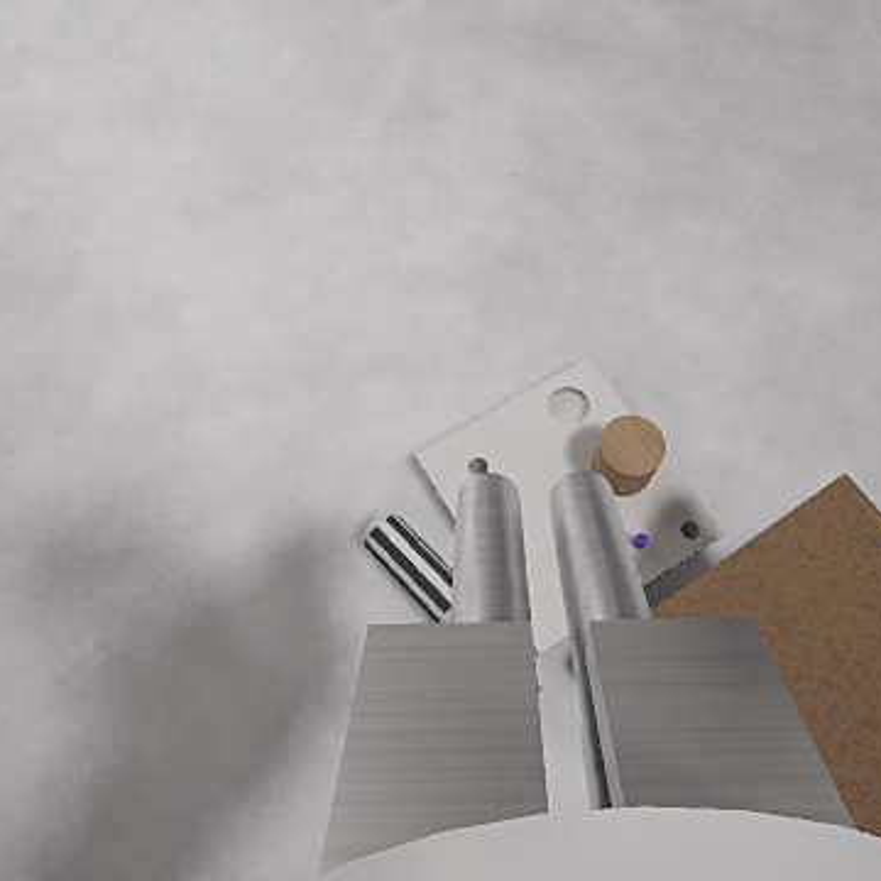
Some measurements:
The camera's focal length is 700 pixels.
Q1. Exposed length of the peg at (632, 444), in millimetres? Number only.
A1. 30

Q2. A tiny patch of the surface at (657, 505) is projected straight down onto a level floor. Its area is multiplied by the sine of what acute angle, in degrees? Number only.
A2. 90

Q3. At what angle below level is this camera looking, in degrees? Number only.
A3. 66

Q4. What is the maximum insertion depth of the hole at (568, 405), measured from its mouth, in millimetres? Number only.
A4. 6

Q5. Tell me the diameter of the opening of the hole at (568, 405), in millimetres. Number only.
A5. 23

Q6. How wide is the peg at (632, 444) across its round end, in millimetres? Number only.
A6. 32

